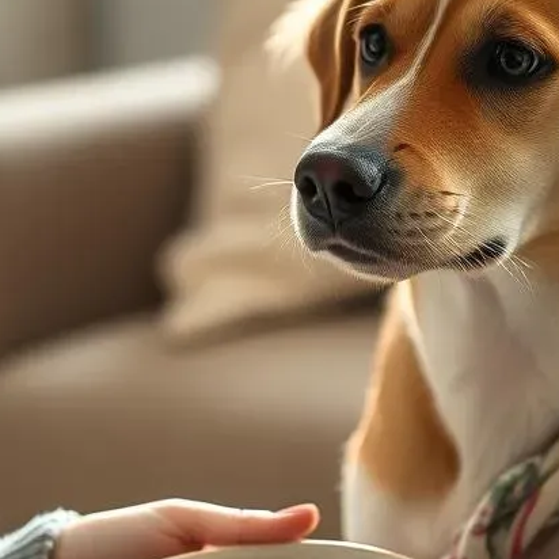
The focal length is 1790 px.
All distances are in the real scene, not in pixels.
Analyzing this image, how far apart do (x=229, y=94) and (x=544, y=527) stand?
102cm

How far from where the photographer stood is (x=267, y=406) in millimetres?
1759

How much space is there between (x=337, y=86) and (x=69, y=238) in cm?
81

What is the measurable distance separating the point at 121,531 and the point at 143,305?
3.68ft

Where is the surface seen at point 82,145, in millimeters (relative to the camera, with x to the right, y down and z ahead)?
(-230, -156, 2085)

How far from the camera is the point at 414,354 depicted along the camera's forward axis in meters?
1.28

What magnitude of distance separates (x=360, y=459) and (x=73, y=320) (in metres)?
0.88

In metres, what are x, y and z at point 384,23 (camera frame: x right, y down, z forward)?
(0.07, -0.17, 1.22)

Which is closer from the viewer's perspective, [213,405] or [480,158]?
[480,158]

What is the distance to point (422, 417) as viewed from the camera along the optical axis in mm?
1262

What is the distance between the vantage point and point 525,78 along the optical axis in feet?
3.81

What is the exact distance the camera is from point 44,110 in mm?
2127

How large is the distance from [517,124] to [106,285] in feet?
3.50

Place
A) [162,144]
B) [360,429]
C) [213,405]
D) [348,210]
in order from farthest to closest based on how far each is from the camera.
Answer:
1. [162,144]
2. [213,405]
3. [360,429]
4. [348,210]

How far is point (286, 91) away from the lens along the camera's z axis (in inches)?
79.7

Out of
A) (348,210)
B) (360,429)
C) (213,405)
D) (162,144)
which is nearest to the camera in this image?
(348,210)

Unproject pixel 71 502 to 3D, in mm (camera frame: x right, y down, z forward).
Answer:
(-216, 231, 1869)

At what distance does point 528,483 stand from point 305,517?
0.18m

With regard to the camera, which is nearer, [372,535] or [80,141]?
[372,535]

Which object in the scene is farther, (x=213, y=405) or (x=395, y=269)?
(x=213, y=405)

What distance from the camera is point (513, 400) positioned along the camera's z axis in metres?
1.20

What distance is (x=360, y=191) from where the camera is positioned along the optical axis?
43.4 inches

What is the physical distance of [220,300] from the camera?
6.46 feet
